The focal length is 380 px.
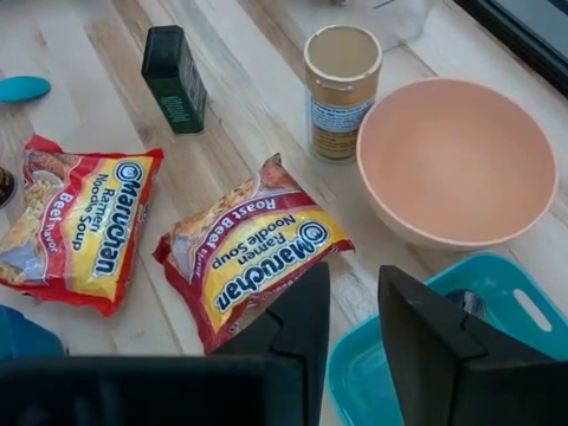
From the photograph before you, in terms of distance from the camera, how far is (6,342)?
0.29 metres

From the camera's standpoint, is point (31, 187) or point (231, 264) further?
point (31, 187)

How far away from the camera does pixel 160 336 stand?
312 mm

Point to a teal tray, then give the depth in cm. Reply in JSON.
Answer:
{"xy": [497, 308], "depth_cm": 28.0}

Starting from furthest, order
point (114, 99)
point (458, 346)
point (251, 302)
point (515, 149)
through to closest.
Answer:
point (114, 99) → point (515, 149) → point (251, 302) → point (458, 346)

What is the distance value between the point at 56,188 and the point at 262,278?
194 millimetres

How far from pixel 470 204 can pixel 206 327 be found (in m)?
0.24

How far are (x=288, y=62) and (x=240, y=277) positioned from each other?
10.66 inches

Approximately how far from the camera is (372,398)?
0.887ft

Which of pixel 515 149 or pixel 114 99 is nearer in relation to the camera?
pixel 515 149

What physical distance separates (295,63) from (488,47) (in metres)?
0.22

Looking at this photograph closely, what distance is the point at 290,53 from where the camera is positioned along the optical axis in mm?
436

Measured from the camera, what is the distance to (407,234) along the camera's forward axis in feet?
0.86

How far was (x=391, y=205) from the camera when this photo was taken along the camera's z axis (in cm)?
32.5

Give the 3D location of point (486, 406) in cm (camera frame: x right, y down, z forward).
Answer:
(2.7, 2.6, 4.9)

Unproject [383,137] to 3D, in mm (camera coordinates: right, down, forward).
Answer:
(86, -64, 322)

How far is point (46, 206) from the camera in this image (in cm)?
32.1

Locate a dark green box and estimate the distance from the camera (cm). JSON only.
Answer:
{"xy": [174, 76], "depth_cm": 32.7}

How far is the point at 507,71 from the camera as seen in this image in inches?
15.80
